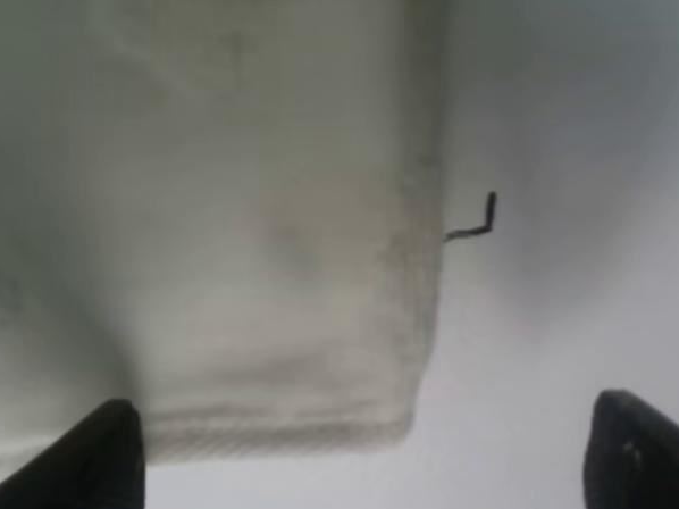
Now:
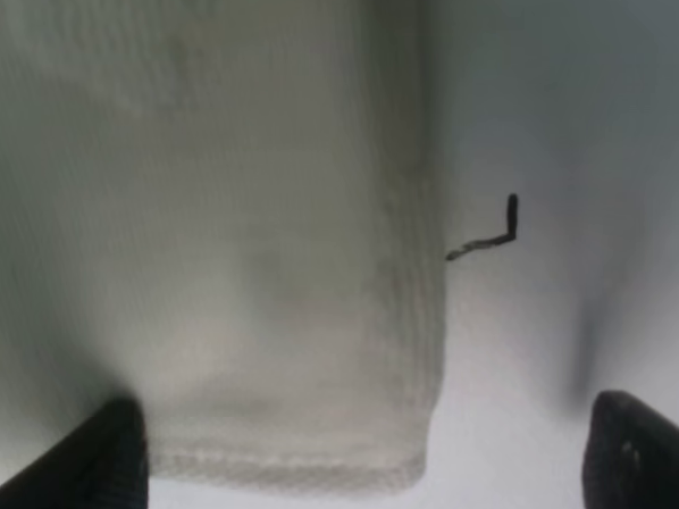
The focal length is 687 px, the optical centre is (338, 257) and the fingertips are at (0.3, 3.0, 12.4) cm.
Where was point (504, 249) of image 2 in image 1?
[481, 238]
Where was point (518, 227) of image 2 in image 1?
[494, 220]
